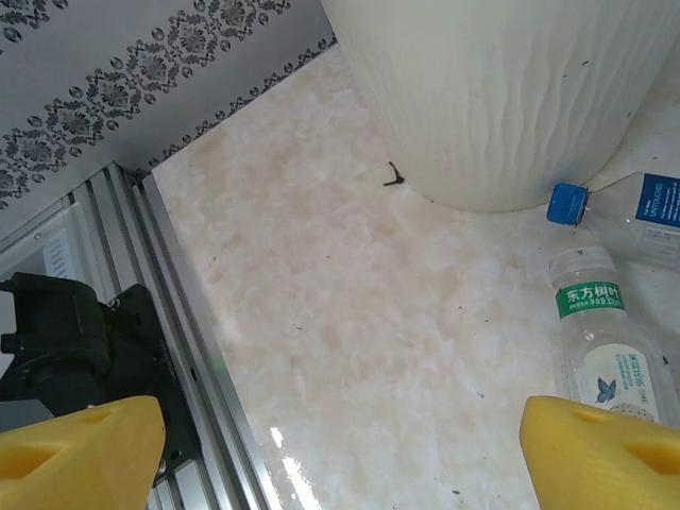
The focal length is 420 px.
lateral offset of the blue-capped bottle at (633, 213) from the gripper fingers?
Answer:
0.203 m right
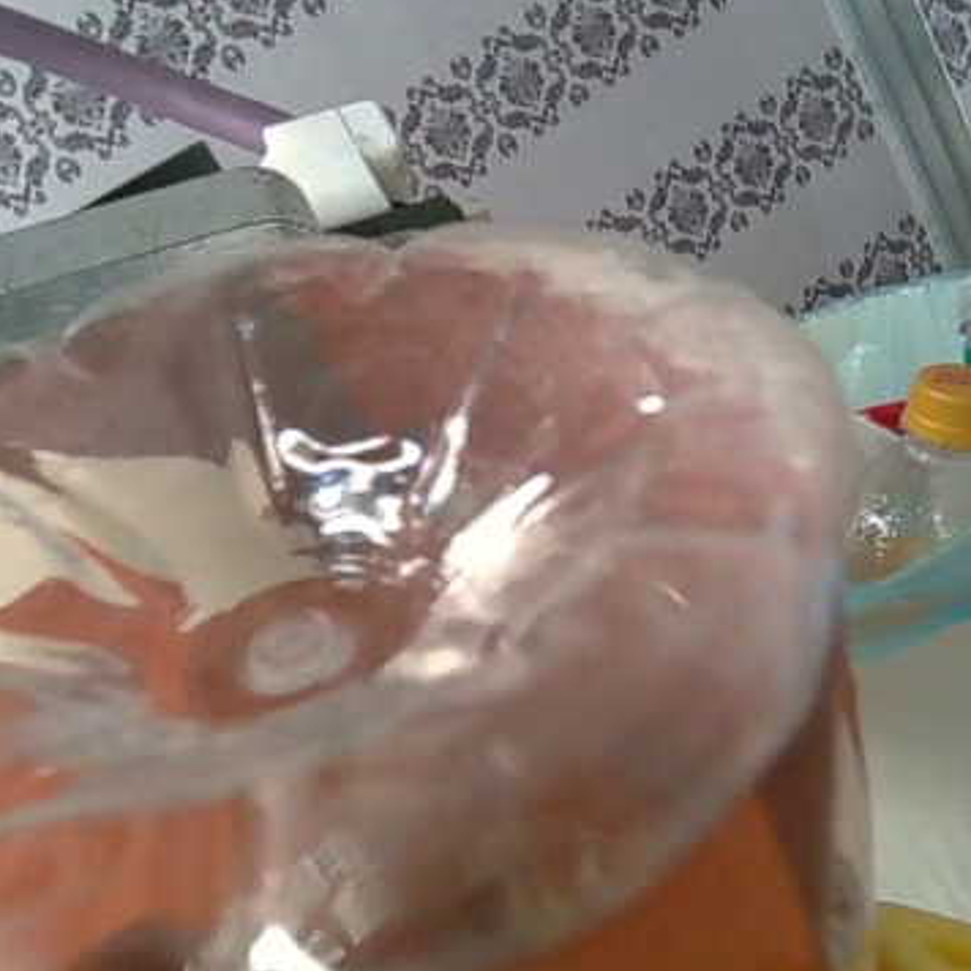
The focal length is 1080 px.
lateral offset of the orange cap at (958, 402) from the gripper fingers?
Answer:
0.155 m right
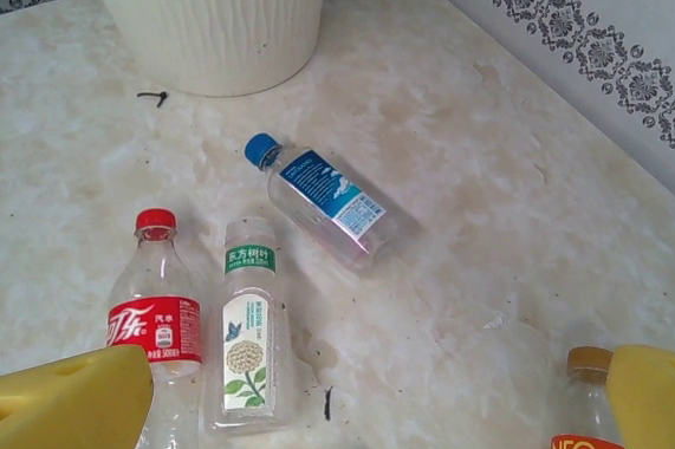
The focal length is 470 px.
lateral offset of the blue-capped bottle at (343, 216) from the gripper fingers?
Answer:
0.029 m left
